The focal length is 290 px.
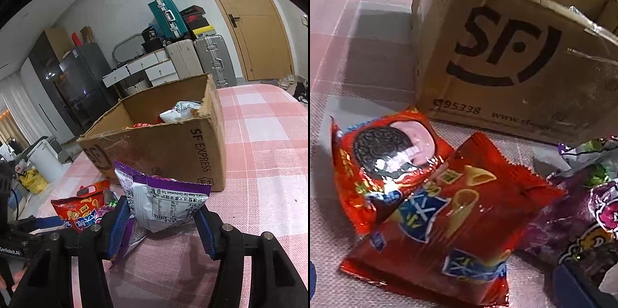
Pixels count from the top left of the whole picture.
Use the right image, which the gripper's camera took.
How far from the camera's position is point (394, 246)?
11.3 cm

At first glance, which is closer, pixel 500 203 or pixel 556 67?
pixel 500 203

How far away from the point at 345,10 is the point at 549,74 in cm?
21.2

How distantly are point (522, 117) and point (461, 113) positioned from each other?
0.142 ft

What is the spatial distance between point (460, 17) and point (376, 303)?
14.6 cm

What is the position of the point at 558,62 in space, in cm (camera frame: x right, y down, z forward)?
(5.5, -5.4, 15.6)

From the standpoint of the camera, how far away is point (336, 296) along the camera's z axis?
116 mm

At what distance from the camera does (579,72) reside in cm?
16.2

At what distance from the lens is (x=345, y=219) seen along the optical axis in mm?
140

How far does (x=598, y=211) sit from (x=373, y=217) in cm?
11.3

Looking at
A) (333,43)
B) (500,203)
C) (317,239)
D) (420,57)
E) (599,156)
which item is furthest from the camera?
(333,43)

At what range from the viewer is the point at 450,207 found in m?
0.107

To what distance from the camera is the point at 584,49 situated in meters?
0.147

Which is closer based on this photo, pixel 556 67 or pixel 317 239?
pixel 317 239

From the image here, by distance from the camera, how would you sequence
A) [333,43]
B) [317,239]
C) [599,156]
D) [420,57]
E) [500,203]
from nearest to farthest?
[500,203], [317,239], [599,156], [420,57], [333,43]

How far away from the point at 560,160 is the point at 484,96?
0.090m

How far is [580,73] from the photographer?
163 mm

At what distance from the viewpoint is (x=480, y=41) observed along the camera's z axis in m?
0.144

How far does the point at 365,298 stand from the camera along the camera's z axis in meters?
0.121

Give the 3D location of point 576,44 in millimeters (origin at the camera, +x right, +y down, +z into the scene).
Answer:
(64, -62, 145)

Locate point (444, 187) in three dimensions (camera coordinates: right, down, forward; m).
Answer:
(-0.008, 0.013, 0.114)

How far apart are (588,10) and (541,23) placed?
205 millimetres

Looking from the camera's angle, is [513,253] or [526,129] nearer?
[513,253]
